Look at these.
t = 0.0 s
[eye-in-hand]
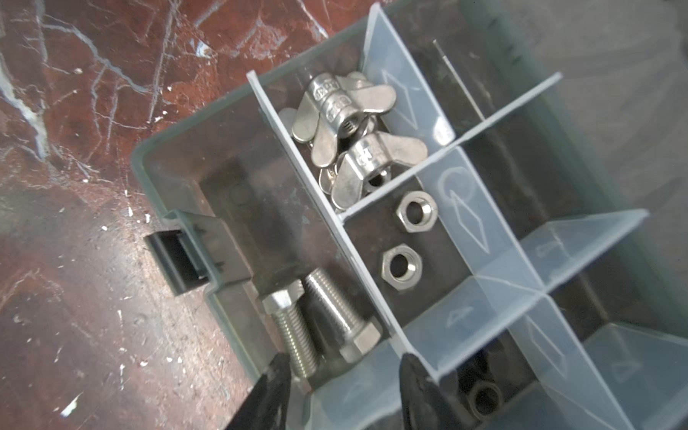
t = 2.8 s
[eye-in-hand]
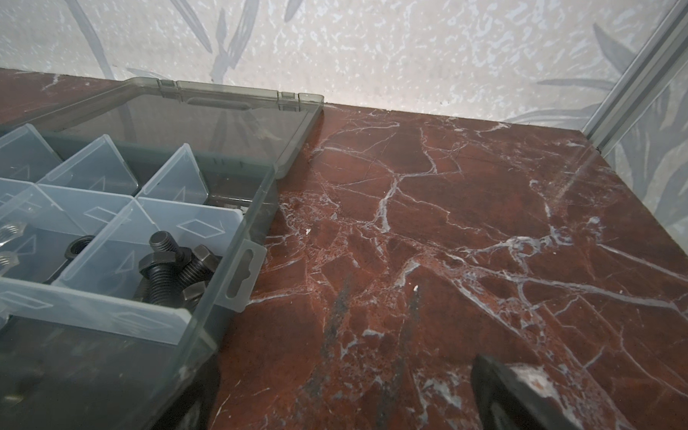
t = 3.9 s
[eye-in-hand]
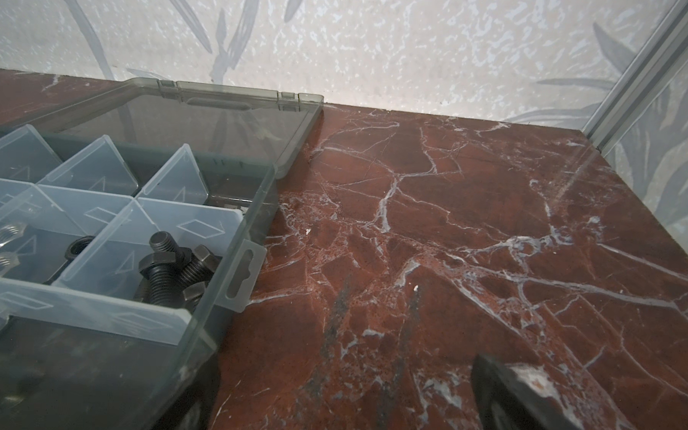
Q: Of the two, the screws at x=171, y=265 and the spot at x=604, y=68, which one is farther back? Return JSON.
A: {"value": "spot at x=604, y=68"}
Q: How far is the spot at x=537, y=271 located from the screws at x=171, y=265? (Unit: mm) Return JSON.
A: {"value_mm": 283}
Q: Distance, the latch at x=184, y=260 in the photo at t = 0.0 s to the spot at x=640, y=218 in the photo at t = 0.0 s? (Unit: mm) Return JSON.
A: {"value_mm": 206}
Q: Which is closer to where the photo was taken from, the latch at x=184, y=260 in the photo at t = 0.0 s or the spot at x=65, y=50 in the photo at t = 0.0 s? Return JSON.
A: {"value": "latch at x=184, y=260 in the photo at t = 0.0 s"}
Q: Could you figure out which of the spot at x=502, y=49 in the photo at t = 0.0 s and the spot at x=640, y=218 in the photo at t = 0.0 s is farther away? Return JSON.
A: {"value": "spot at x=502, y=49 in the photo at t = 0.0 s"}
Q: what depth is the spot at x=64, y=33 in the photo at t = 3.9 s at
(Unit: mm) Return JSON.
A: {"value_mm": 423}
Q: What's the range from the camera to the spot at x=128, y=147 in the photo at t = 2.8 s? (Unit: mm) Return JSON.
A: {"value_mm": 222}
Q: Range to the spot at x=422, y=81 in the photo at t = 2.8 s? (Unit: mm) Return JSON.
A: {"value_mm": 394}
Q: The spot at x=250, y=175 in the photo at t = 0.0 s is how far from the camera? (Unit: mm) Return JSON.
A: {"value_mm": 165}
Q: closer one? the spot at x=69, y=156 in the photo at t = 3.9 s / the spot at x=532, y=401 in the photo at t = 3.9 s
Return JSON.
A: {"value": "spot at x=532, y=401 in the photo at t = 3.9 s"}
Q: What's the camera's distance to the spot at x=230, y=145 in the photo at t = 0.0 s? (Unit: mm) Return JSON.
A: {"value_mm": 155}
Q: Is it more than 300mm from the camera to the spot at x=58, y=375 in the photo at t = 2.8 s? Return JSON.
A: {"value": false}
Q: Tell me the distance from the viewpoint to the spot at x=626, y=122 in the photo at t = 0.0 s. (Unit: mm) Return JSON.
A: {"value_mm": 188}
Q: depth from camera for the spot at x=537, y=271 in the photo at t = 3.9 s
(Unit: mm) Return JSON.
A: {"value_mm": 217}
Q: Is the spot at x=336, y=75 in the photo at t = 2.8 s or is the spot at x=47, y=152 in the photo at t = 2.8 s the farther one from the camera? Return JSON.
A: {"value": "spot at x=336, y=75 in the photo at t = 2.8 s"}
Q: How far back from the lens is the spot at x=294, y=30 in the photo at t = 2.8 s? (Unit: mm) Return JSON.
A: {"value_mm": 376}
